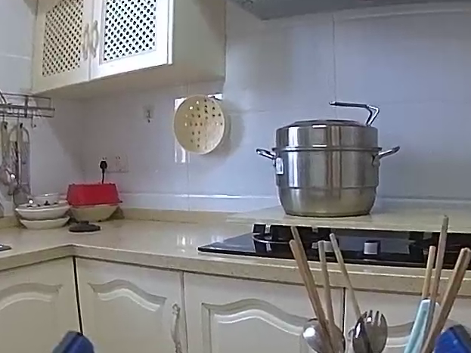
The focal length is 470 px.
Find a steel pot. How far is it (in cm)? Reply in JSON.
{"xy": [325, 171], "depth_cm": 116.2}
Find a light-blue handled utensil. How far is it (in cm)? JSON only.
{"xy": [409, 352], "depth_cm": 39.5}
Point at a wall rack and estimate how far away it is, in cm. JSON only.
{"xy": [1, 109], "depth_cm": 160.5}
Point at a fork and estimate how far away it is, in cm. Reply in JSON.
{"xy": [367, 341], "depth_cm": 42.6}
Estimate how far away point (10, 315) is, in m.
1.088
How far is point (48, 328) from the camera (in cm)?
121.1
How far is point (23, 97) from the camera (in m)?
1.704
